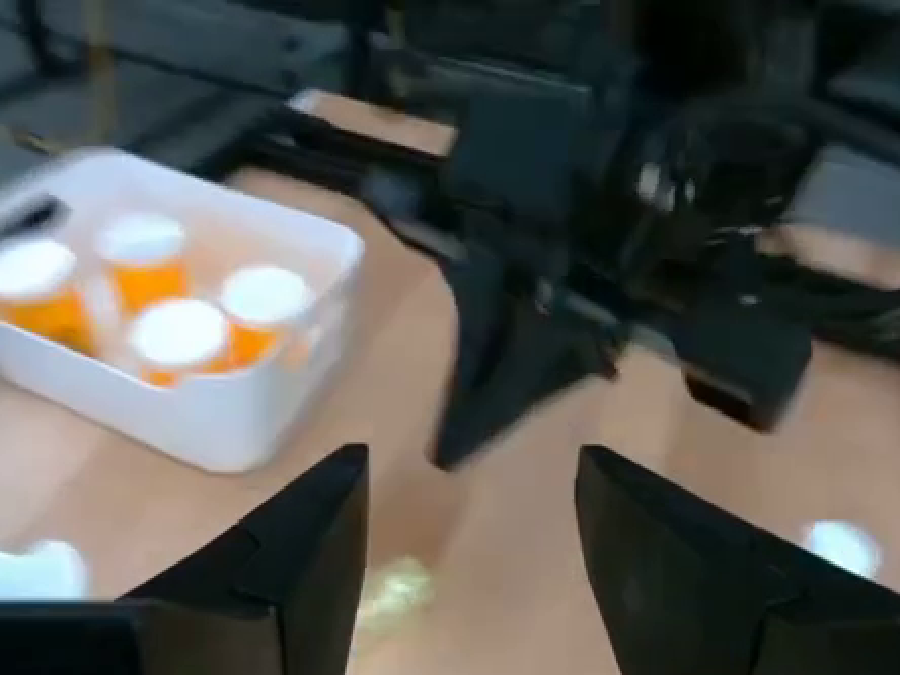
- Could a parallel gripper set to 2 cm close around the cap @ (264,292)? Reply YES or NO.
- NO.
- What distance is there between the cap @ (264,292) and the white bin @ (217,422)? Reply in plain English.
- I get 7.3 cm.
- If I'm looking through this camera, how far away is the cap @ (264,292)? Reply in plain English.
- Approximately 33.8 cm.
